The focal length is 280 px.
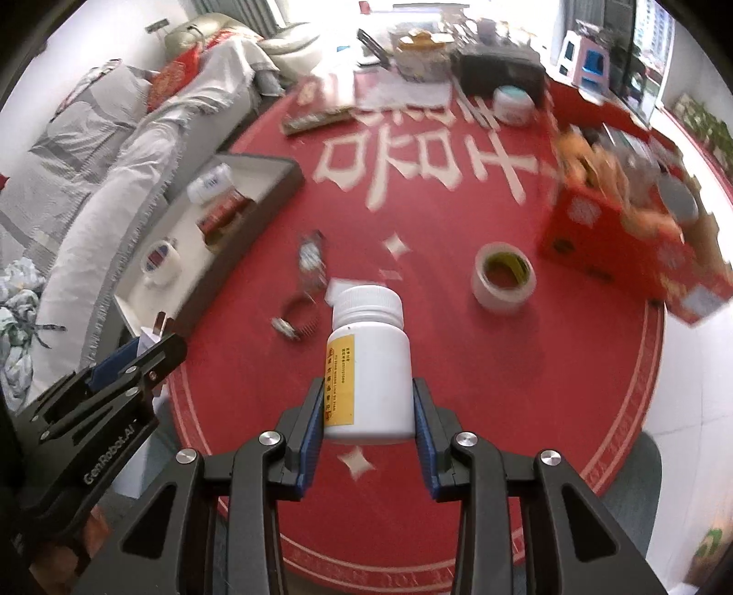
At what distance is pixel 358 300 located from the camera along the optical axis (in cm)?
11.3

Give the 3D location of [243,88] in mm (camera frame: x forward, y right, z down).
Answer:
(959, -622, -1109)

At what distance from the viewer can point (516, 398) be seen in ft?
0.613

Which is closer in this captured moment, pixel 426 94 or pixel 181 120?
pixel 426 94

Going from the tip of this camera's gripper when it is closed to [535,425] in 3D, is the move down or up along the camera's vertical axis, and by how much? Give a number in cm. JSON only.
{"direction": "down", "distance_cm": 4.8}

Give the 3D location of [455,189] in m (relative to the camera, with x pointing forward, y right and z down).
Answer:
(0.275, 0.093, -0.134)

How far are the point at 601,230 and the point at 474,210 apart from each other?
0.131 m

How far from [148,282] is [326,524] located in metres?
0.368

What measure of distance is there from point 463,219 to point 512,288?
0.283ft

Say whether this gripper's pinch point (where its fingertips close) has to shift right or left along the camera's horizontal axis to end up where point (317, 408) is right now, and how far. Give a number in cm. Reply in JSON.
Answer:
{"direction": "left", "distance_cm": 1.9}

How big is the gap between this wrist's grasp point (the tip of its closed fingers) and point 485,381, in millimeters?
111

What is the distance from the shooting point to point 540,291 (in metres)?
0.215

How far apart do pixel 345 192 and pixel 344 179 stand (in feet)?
0.085

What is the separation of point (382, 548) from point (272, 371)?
17.4 centimetres

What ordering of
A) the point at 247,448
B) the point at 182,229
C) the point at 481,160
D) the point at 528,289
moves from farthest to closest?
the point at 182,229, the point at 481,160, the point at 528,289, the point at 247,448

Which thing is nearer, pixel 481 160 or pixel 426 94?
pixel 481 160

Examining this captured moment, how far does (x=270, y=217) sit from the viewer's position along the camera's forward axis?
11.79 inches

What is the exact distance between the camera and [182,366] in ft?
0.828

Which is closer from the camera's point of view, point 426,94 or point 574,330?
point 574,330

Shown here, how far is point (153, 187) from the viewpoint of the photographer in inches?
28.08

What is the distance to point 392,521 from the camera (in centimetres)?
16.8

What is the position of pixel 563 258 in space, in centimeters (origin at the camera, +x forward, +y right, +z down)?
(21.3, 17.9, -5.0)

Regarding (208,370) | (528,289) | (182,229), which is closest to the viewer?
(528,289)

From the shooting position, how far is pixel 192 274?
0.297 m

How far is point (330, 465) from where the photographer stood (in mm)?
193

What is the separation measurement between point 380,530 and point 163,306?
0.341 meters

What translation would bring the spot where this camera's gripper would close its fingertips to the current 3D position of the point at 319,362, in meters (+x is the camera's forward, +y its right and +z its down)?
(0.098, -0.042, 0.004)
